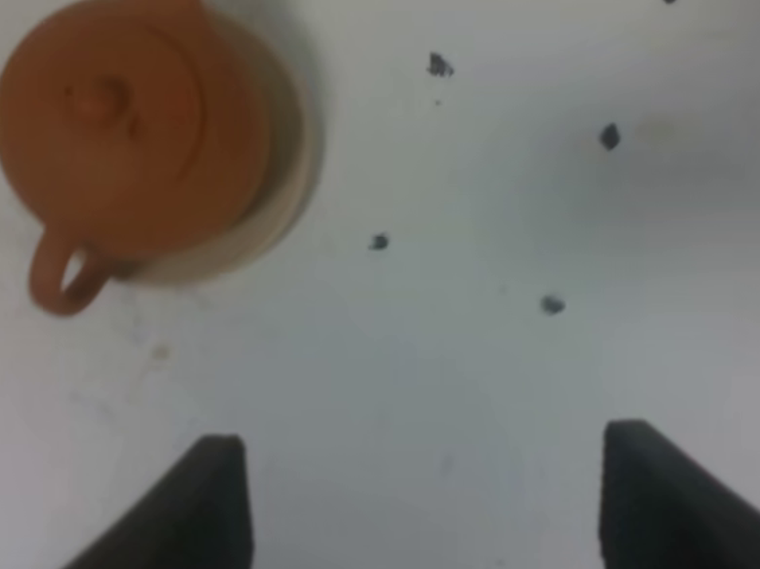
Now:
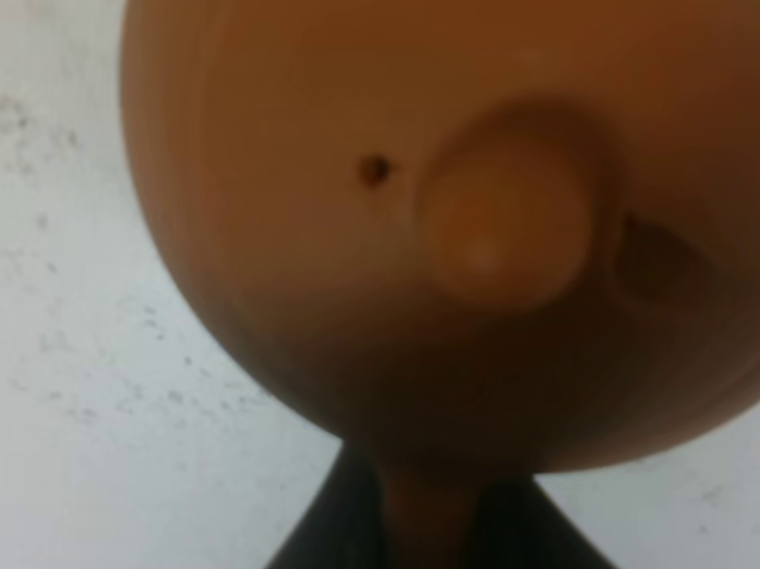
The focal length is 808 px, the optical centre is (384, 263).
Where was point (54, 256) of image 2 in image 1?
out of view
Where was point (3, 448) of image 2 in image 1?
out of view
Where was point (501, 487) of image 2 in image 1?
on the gripper
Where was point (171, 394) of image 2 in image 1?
[2, 302]
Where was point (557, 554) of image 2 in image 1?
on the gripper
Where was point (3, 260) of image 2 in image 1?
out of view
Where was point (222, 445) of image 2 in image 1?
[27, 331]
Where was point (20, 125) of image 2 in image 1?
out of view
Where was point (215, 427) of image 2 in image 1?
[25, 319]
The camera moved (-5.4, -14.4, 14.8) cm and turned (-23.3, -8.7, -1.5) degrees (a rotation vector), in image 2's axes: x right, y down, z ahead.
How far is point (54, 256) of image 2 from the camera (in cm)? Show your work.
Same point in image 1: out of view, so can't triangulate
Depth ~ 15.6 cm
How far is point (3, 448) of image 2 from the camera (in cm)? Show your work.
Same point in image 1: out of view, so can't triangulate
Depth ~ 17.6 cm
